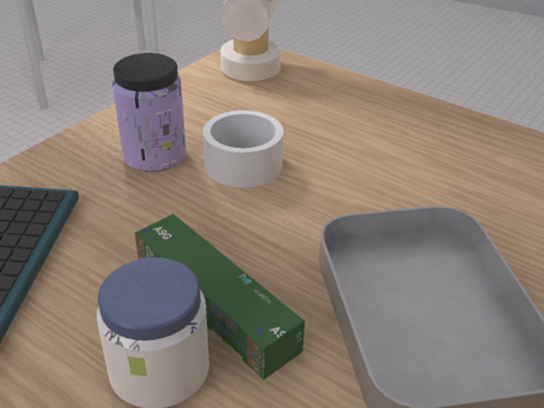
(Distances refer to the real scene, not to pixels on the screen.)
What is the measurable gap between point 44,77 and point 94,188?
1774mm

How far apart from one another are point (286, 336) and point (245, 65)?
20.17 inches

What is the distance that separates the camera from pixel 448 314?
0.596m

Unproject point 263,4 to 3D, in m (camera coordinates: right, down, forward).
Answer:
(-0.011, -0.271, 0.890)

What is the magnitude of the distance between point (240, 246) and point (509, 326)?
26.7cm

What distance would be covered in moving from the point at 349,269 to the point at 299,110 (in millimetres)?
319

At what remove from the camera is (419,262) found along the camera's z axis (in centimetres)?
65.2

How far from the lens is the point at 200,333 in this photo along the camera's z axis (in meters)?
0.493

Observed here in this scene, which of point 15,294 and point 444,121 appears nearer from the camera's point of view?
point 15,294

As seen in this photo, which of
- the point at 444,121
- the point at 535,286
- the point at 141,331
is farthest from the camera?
the point at 444,121

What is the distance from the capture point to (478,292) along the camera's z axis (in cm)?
61.9

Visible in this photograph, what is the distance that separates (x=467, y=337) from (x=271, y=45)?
22.15 inches

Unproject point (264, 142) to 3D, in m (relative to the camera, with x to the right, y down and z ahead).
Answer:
(-0.009, -0.075, 0.802)

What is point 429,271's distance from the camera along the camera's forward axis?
641mm

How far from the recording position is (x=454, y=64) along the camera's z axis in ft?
8.218

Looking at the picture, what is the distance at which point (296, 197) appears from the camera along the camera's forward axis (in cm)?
73.8

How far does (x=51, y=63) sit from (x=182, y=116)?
1.883m

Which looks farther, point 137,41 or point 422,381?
point 137,41

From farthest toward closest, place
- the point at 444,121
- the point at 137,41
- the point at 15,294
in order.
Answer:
the point at 137,41, the point at 444,121, the point at 15,294

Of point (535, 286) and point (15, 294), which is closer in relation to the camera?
point (15, 294)

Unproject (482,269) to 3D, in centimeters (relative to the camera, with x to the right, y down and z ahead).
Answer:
(20.7, 6.4, 64.6)

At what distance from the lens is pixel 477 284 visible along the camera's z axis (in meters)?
0.629

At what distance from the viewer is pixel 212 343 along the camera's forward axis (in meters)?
0.568
